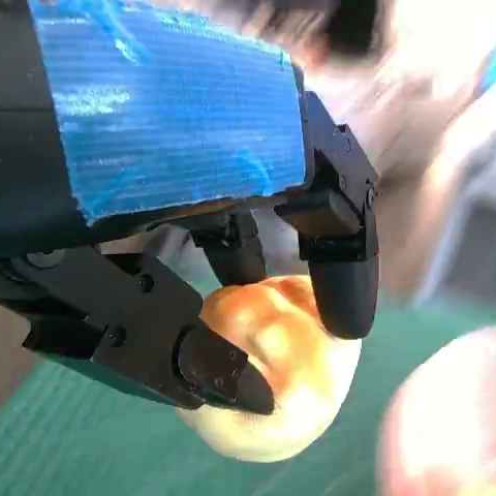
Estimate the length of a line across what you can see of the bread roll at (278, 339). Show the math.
Physical size: about 6.9 cm
Opposite edges: (249, 461), (295, 274)
Size in the image = sqrt((295 - 249)^2 + (461 - 274)^2) = 193 px
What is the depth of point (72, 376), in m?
0.28
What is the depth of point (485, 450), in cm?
24.1
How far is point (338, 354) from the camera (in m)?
0.14
